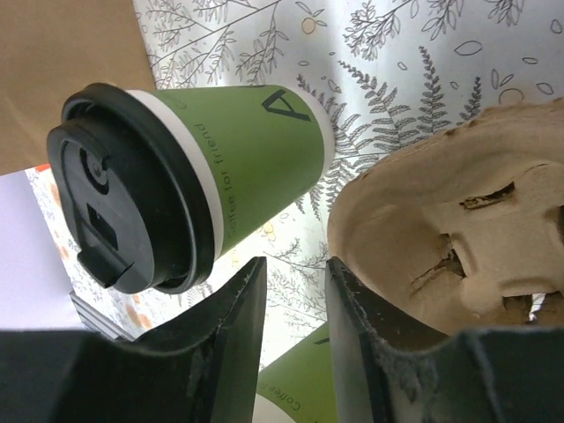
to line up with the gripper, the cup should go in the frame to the right.
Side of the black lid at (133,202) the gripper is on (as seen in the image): right
